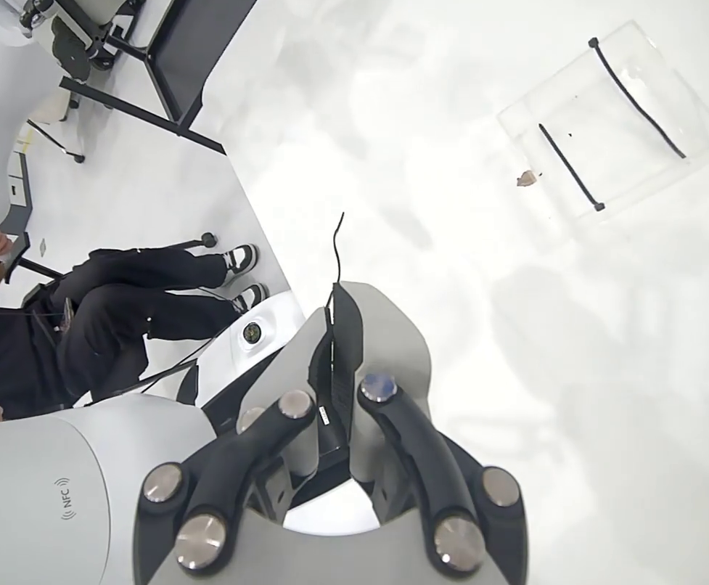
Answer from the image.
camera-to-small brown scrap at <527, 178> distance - 266 mm
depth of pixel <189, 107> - 790 mm
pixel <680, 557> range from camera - 208 mm
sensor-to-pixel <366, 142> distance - 344 mm
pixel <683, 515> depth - 209 mm
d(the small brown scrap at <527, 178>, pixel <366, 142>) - 157 mm
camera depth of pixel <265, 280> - 1012 mm
